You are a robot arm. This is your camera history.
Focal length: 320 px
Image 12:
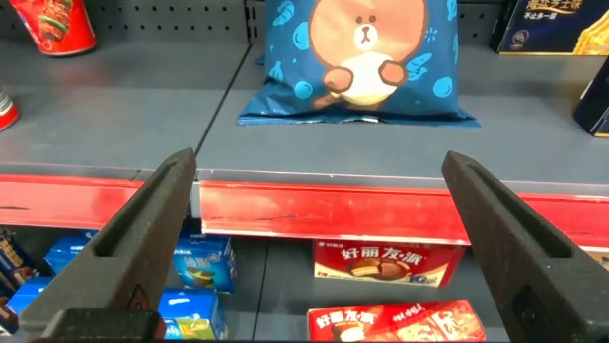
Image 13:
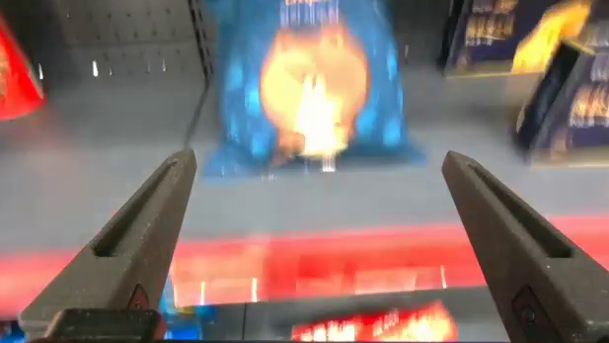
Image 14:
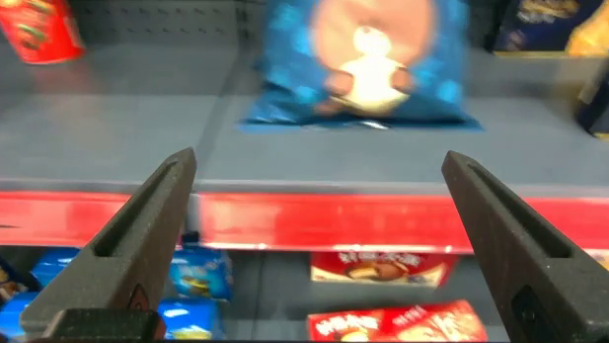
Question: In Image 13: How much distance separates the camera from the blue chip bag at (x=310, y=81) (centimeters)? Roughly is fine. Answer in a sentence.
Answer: Along the camera's viewing axis, the blue chip bag at (x=310, y=81) is 25cm out.

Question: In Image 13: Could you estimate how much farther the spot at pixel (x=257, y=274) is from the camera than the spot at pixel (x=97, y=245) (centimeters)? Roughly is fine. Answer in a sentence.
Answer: The distance from the camera to the spot at pixel (x=257, y=274) minus the distance to the spot at pixel (x=97, y=245) comes out to 17cm.

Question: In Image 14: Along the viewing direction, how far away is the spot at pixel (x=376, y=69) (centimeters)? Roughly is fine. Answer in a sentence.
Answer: By my estimate, the spot at pixel (x=376, y=69) is 24cm from the camera.

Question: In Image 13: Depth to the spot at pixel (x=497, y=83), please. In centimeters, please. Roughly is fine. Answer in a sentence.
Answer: The spot at pixel (x=497, y=83) lies at roughly 43cm from the camera.

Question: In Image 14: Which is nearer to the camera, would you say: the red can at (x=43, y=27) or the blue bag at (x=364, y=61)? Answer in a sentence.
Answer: Between the blue bag at (x=364, y=61) and the red can at (x=43, y=27), the nearer to the camera turns out to be the blue bag.

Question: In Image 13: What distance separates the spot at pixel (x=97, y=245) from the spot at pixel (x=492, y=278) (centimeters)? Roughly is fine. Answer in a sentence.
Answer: A straight line from the spot at pixel (x=97, y=245) to the spot at pixel (x=492, y=278) would be 11cm long.

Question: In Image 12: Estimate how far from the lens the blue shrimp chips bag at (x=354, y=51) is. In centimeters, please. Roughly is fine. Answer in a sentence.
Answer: The distance from the camera to the blue shrimp chips bag at (x=354, y=51) comes out to 24cm.

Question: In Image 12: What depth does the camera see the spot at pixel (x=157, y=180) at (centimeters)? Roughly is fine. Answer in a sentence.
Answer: The distance from the camera to the spot at pixel (x=157, y=180) is 10cm.

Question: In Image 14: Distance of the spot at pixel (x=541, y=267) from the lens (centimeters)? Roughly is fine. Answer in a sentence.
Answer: The scene depth at the spot at pixel (x=541, y=267) is 7cm.

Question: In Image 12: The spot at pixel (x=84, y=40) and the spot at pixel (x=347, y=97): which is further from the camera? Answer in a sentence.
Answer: For the spot at pixel (x=84, y=40) versus the spot at pixel (x=347, y=97), the deeper object is the spot at pixel (x=84, y=40).

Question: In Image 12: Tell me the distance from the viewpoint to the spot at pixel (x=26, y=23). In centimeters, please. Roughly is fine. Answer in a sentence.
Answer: The estimated depth of the spot at pixel (x=26, y=23) from the camera is 36cm.

